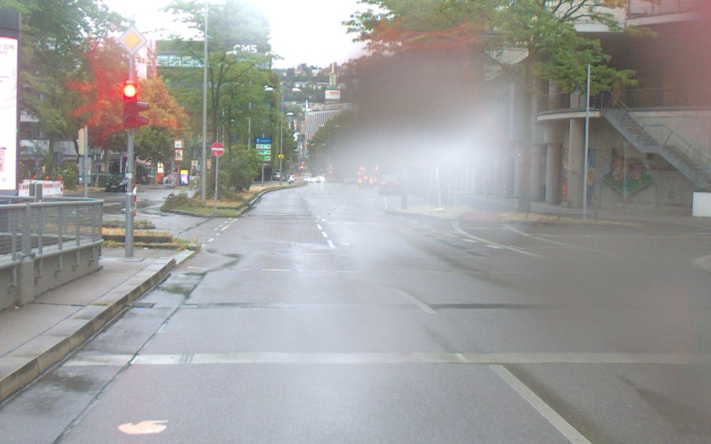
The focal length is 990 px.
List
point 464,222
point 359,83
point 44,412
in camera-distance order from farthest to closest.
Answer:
point 359,83 → point 464,222 → point 44,412

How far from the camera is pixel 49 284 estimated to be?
12.6 metres

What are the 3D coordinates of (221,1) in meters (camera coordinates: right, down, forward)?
(-7.10, -11.16, 52.22)

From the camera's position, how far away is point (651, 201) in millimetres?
49233

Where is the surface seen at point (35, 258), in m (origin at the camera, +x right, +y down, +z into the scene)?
(-3.81, 0.41, 11.68)

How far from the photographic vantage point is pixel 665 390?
25.3 ft

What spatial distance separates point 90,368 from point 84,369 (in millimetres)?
71

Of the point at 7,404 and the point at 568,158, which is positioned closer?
the point at 7,404

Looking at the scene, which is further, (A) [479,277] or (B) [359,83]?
(B) [359,83]

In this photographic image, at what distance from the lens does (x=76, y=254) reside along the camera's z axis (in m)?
14.1

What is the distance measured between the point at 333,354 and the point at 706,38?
156 feet

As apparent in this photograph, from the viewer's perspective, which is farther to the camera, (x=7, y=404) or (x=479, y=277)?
(x=479, y=277)

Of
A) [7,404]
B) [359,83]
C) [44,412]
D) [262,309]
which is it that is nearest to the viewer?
[44,412]

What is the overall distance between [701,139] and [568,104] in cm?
802

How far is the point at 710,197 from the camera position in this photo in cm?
4419

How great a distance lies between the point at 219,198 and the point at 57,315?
43.3m

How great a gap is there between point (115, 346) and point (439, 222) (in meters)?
29.3

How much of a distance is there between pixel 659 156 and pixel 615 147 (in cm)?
306

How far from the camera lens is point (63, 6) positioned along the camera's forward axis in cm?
7683

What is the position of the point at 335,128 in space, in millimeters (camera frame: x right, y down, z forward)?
(-983, -4274, 47598)

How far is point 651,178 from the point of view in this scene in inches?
1936

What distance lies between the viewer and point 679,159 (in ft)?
152

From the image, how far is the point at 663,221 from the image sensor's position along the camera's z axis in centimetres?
3921
